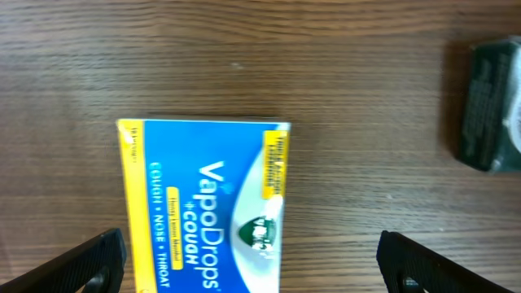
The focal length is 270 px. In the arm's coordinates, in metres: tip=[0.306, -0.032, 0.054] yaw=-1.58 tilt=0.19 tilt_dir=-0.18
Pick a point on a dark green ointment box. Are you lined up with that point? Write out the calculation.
Dark green ointment box: at (491, 129)
Going straight down, the gripper lands at: (255, 199)
Offset right in the image ≈ 0.119 m
Offset up in the image ≈ 0.034 m
Image right, in the arm's axes = (cos(yaw), sin(yaw)) = (cos(-1.58), sin(-1.58)) = (-0.009, -1.000)
Image up, in the arm's axes = (-sin(yaw), cos(yaw)) = (1.000, -0.009)
Move = offset right × image right + offset up × image up = 0.119 × (-0.009, -1.000) + 0.034 × (1.000, -0.009) = (0.033, -0.119) m
New position = tip + move = (0.306, -0.032) + (0.033, -0.119) = (0.339, -0.151) m
Distance to move = √(0.033² + (-0.119)²) = 0.123 m
Lined up (within 0.02 m)? 0.123 ≥ 0.02, so no
